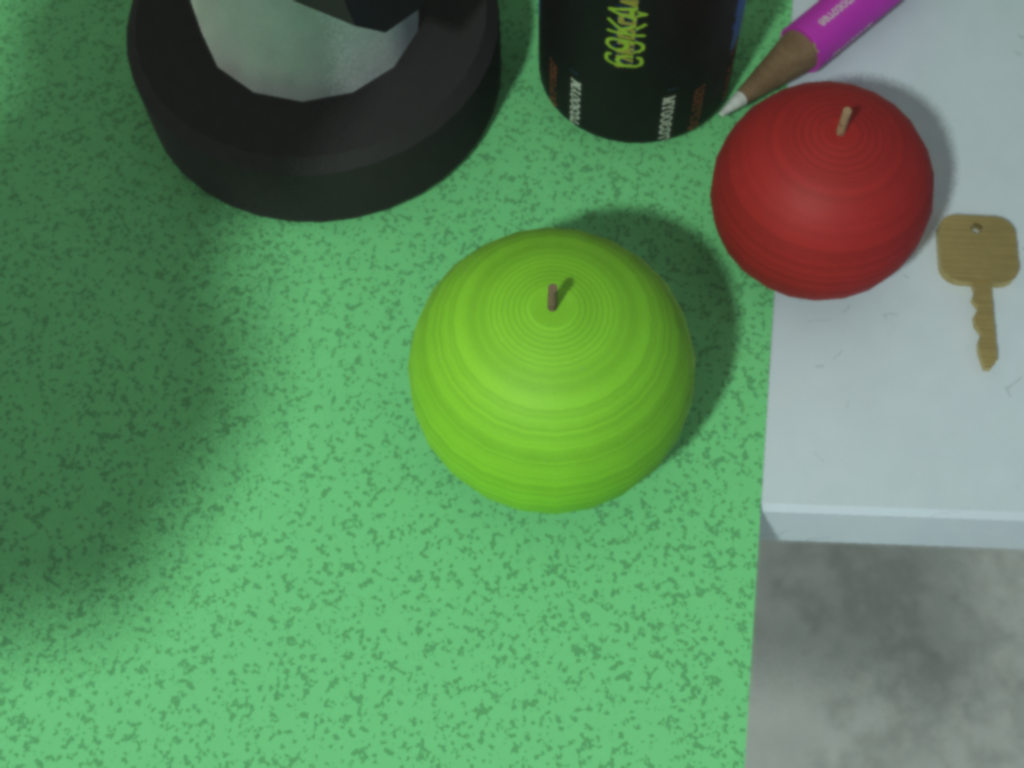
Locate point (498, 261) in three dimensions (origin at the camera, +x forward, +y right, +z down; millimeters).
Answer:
(365, -4, -33)

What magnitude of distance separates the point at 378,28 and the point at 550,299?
0.094m

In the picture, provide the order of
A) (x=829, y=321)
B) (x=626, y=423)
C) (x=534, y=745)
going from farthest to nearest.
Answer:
1. (x=829, y=321)
2. (x=534, y=745)
3. (x=626, y=423)

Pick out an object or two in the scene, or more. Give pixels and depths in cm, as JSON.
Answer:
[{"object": "key", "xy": [978, 268], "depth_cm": 43.7}]

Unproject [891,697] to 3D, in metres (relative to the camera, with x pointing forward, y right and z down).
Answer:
(1.201, 0.333, 0.275)

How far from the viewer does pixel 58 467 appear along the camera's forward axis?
1.367 feet

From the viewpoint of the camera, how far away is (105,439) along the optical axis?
420 mm

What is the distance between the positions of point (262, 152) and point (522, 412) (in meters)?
0.134

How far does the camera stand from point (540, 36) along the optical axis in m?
0.449

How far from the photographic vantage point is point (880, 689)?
1.204m

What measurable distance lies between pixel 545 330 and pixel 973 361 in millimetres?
156

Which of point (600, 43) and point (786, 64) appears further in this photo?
point (786, 64)

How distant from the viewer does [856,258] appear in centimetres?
39.4

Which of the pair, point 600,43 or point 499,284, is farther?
point 600,43

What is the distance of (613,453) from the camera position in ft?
1.170

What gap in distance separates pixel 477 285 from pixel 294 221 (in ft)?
0.360

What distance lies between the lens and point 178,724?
383 millimetres

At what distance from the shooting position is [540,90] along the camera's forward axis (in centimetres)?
47.4
